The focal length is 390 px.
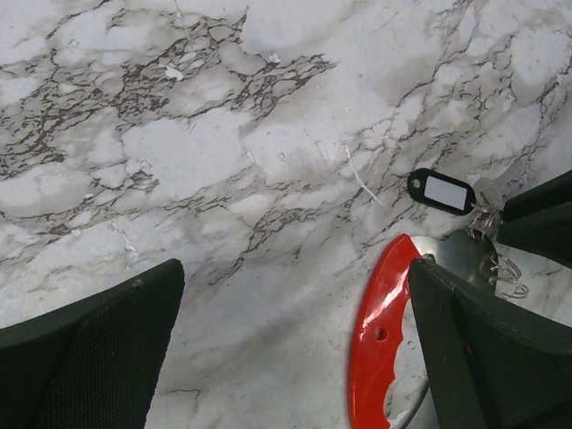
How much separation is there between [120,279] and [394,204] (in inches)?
6.02

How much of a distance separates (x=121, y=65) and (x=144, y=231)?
0.271 feet

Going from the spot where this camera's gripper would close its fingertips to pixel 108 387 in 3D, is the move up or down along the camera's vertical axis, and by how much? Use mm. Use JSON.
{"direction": "down", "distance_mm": 22}

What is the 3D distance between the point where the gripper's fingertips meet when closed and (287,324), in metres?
0.07

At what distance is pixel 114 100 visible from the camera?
194 mm

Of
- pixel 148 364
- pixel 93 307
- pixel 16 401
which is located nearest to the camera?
pixel 16 401

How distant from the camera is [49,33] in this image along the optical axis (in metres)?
0.19

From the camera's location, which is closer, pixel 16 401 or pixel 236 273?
pixel 16 401

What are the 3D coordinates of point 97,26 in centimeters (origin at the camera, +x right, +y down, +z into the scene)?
(-9.2, -9.2, 19.6)

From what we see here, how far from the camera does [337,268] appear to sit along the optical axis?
0.702ft

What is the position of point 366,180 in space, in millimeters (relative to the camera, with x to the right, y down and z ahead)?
(48, -20, 225)

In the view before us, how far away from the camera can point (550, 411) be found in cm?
6.0

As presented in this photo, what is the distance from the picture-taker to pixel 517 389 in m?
0.07

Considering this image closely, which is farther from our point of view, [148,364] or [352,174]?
[352,174]

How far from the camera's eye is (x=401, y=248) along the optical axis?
0.22 meters

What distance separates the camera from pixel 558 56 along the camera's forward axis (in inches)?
11.15

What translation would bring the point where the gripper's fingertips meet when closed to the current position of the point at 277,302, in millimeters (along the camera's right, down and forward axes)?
(-8, 26, 54)

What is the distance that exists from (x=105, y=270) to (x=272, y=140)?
0.342ft

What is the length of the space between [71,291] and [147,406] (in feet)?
0.28

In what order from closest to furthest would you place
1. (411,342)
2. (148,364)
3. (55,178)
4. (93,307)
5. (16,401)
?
(16,401) < (93,307) < (148,364) < (55,178) < (411,342)

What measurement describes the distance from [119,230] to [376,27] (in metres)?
0.19

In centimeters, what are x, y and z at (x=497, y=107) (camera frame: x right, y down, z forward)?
(14.8, -7.5, 26.0)

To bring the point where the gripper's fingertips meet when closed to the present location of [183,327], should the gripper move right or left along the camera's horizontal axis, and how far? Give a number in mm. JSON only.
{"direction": "left", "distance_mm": 53}

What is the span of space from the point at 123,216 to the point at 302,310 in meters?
0.10

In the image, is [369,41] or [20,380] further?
[369,41]

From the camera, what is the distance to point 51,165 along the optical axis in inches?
7.22

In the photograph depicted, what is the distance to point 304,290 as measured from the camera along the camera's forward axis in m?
0.21
